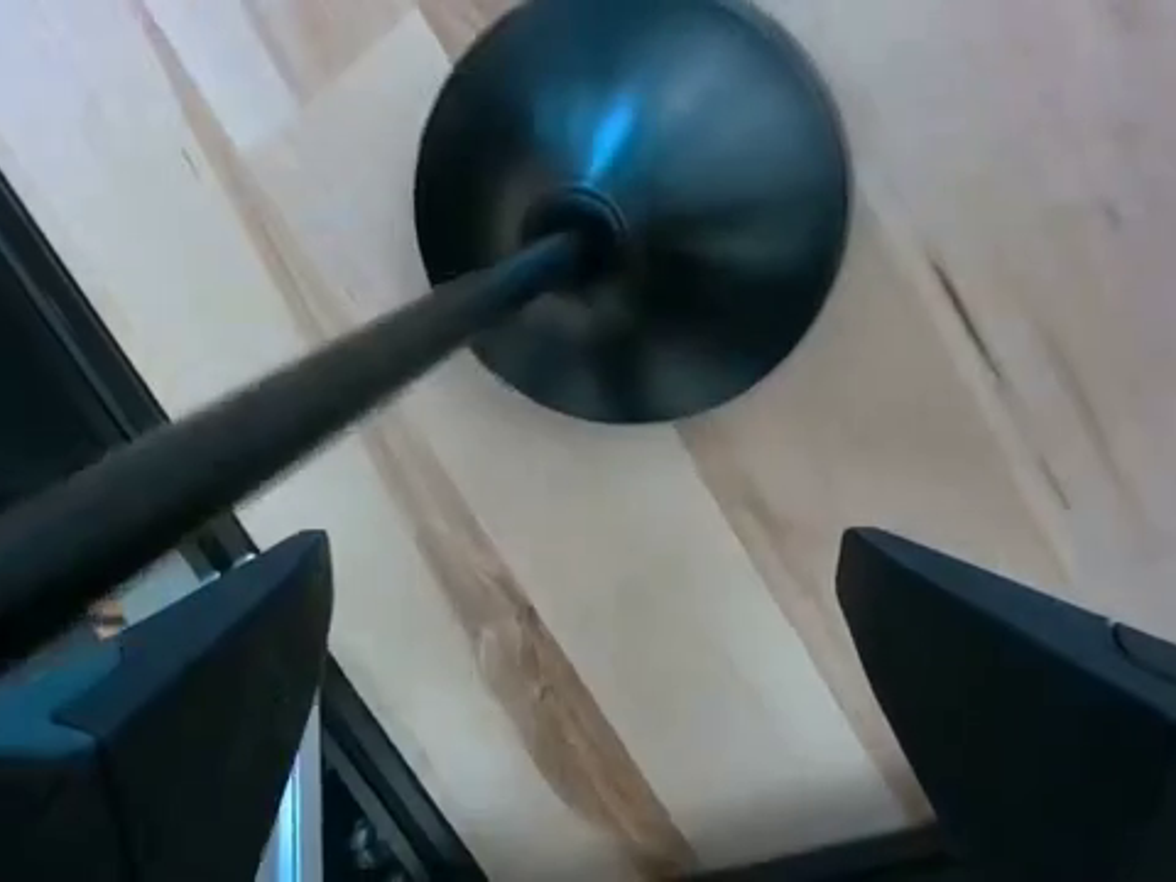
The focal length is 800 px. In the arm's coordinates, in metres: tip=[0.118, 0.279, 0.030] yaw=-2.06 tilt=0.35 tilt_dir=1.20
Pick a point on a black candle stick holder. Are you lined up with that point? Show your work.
Black candle stick holder: pixel (625, 209)
Where the gripper would land: (666, 457)
Offset right in the picture ≈ -0.006 m
Offset up in the picture ≈ 0.044 m
Picture right, in the arm's axes = (cos(yaw), sin(yaw)) = (cos(-2.06), sin(-2.06)) = (-0.470, -0.883)
Picture up, in the arm's axes = (-sin(yaw), cos(yaw)) = (0.883, -0.470)
Move = offset right × picture right + offset up × picture up = -0.006 × (-0.470, -0.883) + 0.044 × (0.883, -0.470) = (0.042, -0.015) m
New position = tip + move = (0.118, 0.279) + (0.042, -0.015) = (0.160, 0.264) m
Length of the move = √(0.042² + (-0.015)²) = 0.045 m
Lined up (within 0.02 m)? 0.045 ≥ 0.02, so no
